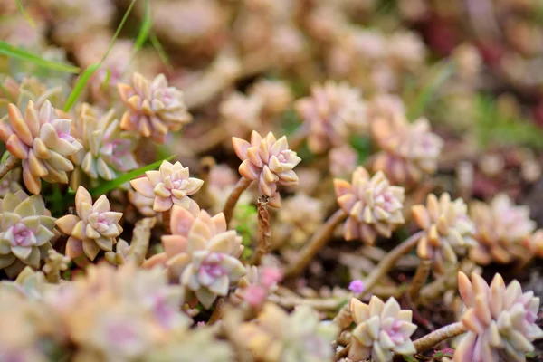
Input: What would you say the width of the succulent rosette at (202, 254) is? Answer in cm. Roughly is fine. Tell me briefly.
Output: Approximately 6 centimetres.
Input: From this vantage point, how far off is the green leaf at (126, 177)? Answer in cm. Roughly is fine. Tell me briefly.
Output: It's about 50 centimetres away.
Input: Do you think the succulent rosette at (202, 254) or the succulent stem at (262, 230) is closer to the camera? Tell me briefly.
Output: the succulent rosette
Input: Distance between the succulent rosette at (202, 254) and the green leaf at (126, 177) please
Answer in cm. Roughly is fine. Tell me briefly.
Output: 10 centimetres or so.
